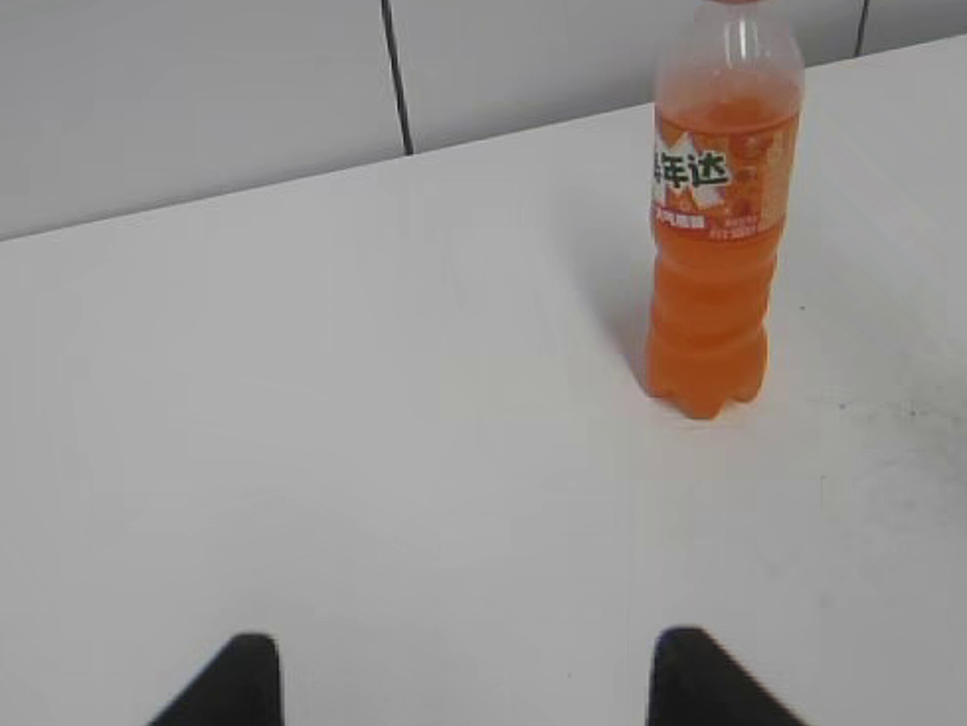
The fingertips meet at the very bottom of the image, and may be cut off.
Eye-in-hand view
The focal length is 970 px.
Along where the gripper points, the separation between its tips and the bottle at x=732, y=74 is 32.1cm.
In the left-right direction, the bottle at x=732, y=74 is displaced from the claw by 11.3cm to the right.
